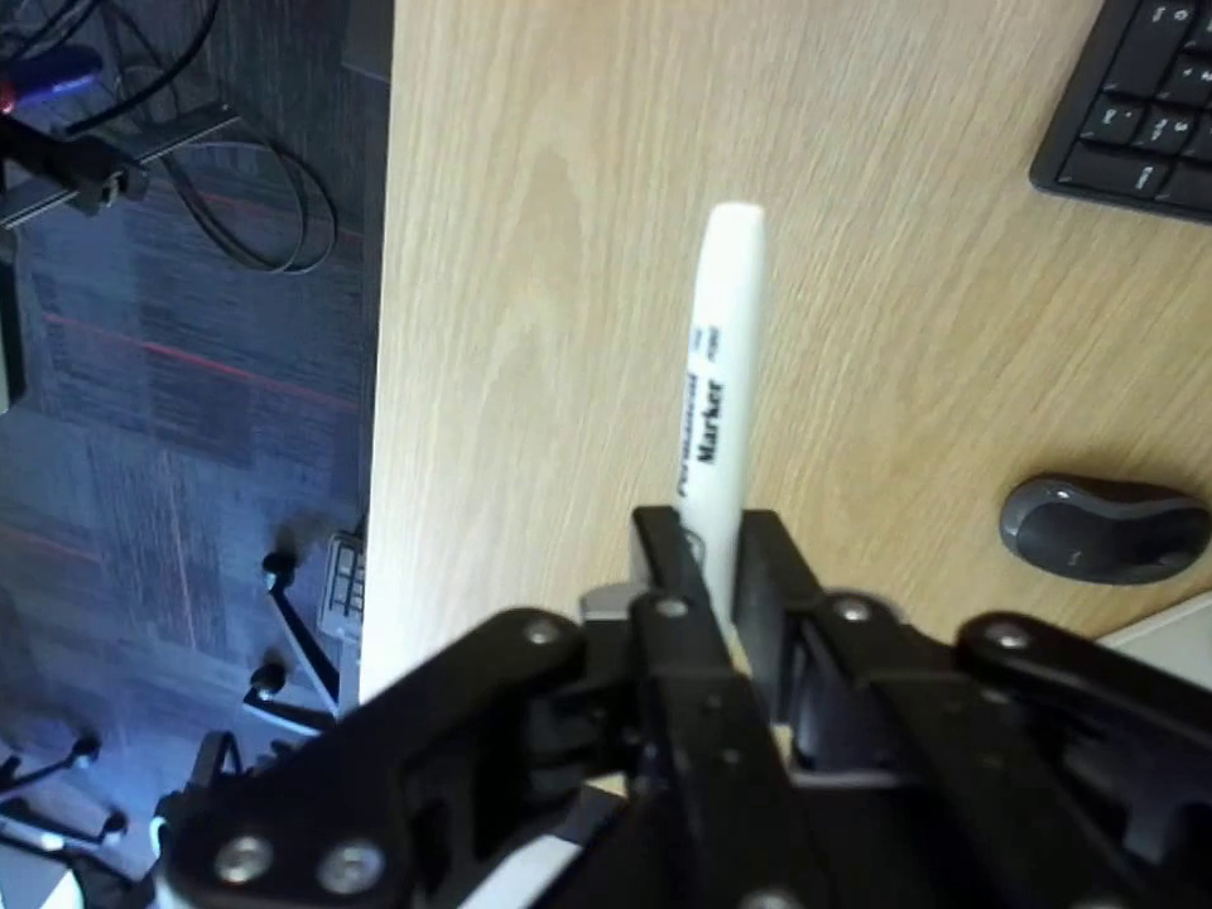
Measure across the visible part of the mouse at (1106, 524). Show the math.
Real size ≈ 5.5 cm
Opposite edges: (1100, 582), (1111, 480)
Size in pixels = √((1111 − 1100)² + (582 − 480)²) = 103 px
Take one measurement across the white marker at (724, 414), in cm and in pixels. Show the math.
Real size ≈ 1.2 cm
Opposite edges: (683, 411), (751, 417)
Size in pixels = √((751 − 683)² + (417 − 411)²) = 68 px
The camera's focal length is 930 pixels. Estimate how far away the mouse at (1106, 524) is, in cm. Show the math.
Depth = focal length × real size ÷ size in pixels = 930 × 5.5 ÷ 103 = 49.7 cm
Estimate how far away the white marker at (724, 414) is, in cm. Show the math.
Depth = focal length × real size ÷ size in pixels = 930 × 1.2 ÷ 68 = 16.4 cm
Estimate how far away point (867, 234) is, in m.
0.46
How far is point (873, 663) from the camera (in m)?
0.11
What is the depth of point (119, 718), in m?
2.49
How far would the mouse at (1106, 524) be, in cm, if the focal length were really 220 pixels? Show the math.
Depth = focal length × real size ÷ size in pixels = 220 × 5.5 ÷ 103 = 11.7 cm
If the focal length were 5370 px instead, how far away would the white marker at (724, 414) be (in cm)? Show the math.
Depth = focal length × real size ÷ size in pixels = 5370 × 1.2 ÷ 68 = 94.8 cm
